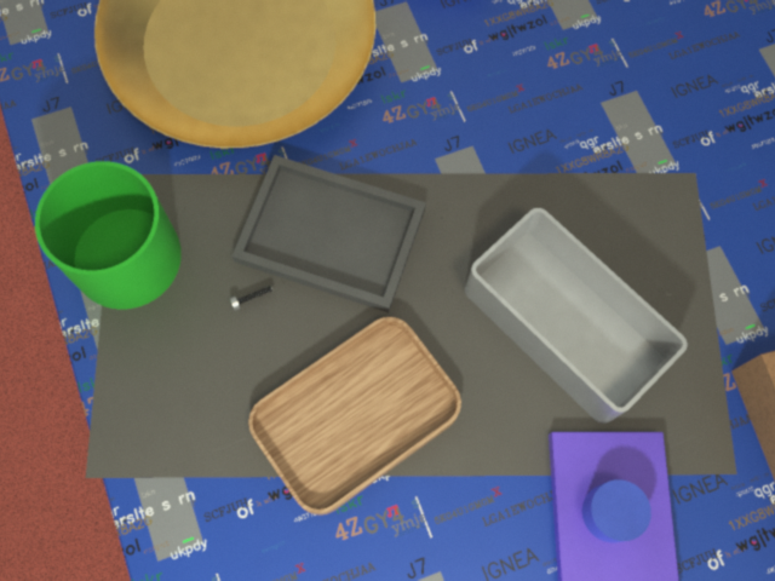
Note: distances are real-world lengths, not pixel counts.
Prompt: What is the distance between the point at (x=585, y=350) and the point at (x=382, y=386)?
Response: around 16 cm

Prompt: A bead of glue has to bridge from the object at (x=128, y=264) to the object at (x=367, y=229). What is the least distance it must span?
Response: around 4 cm

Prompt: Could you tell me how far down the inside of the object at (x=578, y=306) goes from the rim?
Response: around 5 cm

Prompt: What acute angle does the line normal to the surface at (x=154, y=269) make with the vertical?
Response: around 90 degrees

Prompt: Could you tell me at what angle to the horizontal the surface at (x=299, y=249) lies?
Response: around 0 degrees

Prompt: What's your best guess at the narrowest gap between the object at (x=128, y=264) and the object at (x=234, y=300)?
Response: around 5 cm

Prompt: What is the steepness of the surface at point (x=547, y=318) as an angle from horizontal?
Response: around 0 degrees

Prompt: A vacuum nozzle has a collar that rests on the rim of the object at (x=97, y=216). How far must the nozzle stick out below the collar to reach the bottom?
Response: around 8 cm

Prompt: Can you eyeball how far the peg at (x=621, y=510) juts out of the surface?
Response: around 3 cm

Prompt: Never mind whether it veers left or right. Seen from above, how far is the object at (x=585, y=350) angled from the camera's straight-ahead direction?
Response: around 48 degrees

